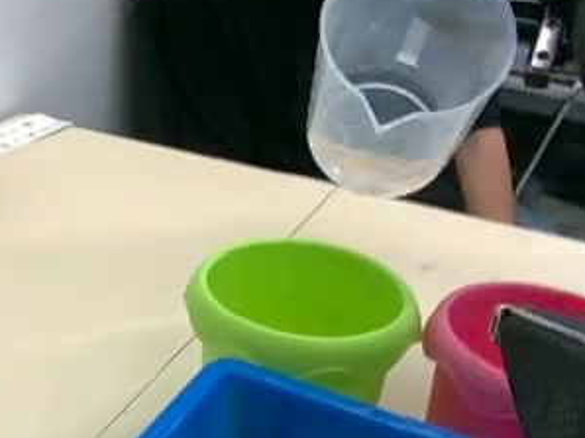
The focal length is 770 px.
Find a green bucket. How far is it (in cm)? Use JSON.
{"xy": [317, 313], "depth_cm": 43.2}
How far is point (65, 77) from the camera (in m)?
0.944
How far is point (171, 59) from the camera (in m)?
1.049
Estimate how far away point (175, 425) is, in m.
0.300
